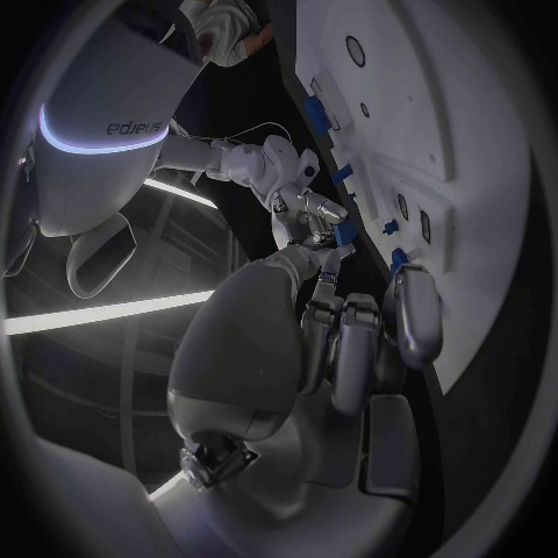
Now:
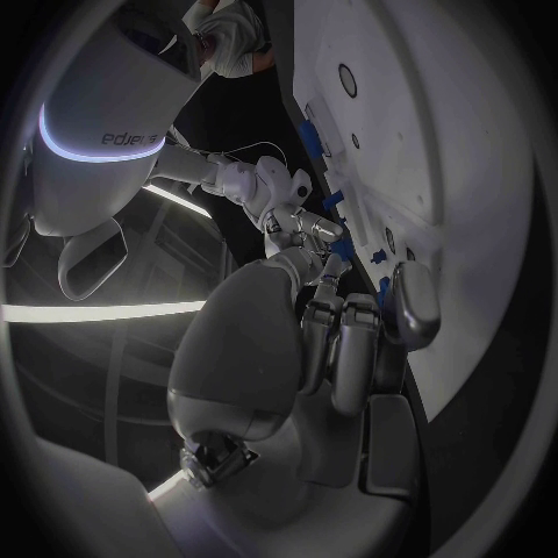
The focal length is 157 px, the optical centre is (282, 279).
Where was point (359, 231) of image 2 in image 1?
[369, 204]
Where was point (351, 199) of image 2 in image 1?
[360, 172]
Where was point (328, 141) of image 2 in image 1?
[336, 114]
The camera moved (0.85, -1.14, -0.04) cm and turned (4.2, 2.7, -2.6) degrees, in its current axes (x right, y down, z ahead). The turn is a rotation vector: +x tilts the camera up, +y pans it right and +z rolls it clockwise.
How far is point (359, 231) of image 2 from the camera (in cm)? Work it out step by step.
Match in image 1: (369, 204)
Lens distortion: too large to triangulate
Depth by eye ≈ 22.2 cm
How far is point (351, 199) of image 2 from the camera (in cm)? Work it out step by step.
Match in image 1: (360, 172)
Lens distortion: too large to triangulate
Depth by eye ≈ 20.4 cm
